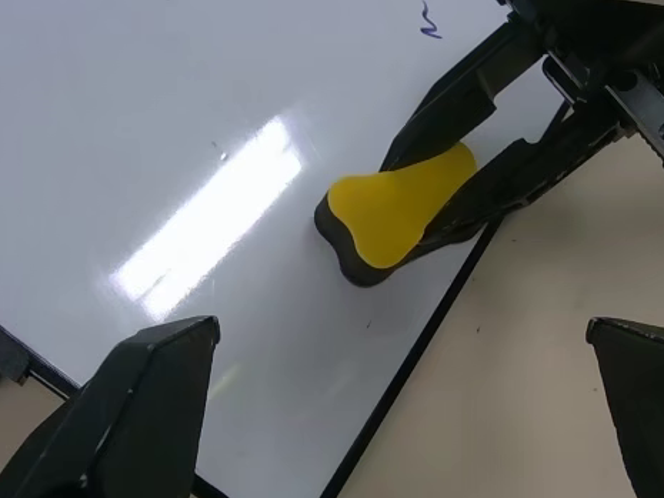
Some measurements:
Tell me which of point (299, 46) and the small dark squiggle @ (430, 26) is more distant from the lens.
small dark squiggle @ (430, 26)
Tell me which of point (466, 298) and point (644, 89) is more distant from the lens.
point (466, 298)
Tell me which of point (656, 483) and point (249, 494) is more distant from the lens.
point (249, 494)
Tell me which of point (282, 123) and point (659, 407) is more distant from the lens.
point (282, 123)
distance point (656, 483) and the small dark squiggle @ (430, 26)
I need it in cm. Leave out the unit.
21.2
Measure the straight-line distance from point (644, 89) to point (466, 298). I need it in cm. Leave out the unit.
9.8
